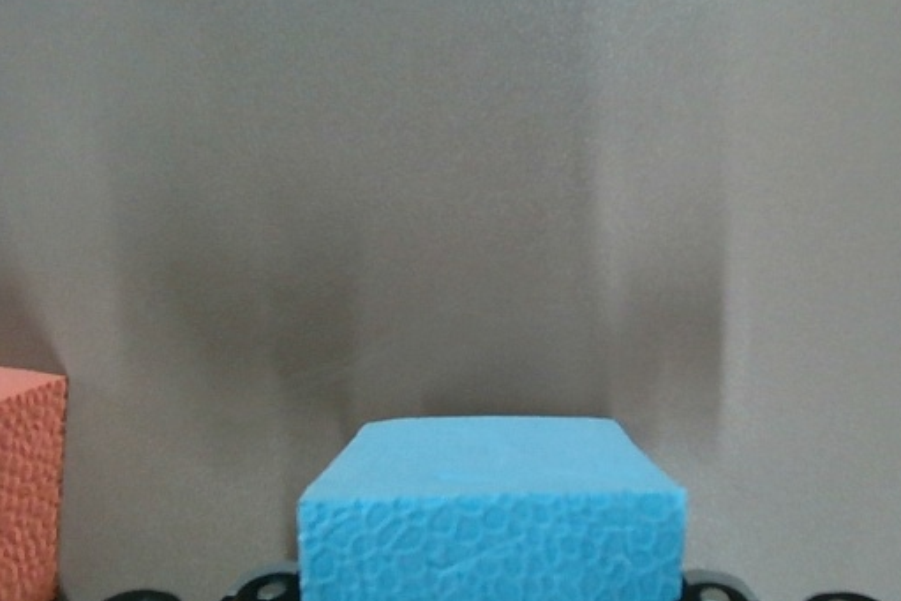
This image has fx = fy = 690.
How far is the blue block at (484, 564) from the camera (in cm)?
10.6
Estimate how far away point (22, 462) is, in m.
0.155
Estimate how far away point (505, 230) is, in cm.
16.4
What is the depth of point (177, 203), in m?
0.161
